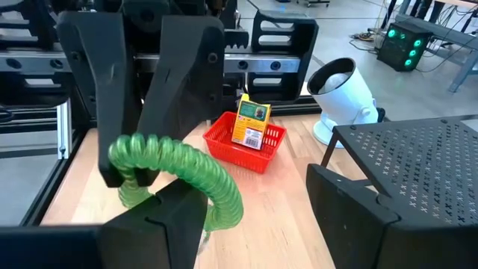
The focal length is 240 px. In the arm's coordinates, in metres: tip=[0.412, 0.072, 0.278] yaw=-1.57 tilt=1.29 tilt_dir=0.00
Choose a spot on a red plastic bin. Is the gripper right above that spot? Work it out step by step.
Red plastic bin: pixel (246, 157)
Where the gripper would land: below the image
Offset right in the image ≈ 0.011 m
Offset up in the image ≈ 0.288 m
Image right, in the arm's axes = (cos(yaw), sin(yaw)) = (cos(-1.57), sin(-1.57)) = (0.001, -1.000)
Image up, in the arm's axes = (-sin(yaw), cos(yaw)) = (1.000, 0.001)
Move = offset right · image right + offset up · image up = 0.011 · (0.001, -1.000) + 0.288 · (1.000, 0.001) = (0.288, -0.011) m
Target = tip + move = (0.412, 0.072) + (0.288, -0.011) = (0.700, 0.061) m
Length of the move = √(0.288² + (-0.011)²) = 0.288 m
Lined up (within 0.02 m)? 0.288 ≥ 0.02, so no
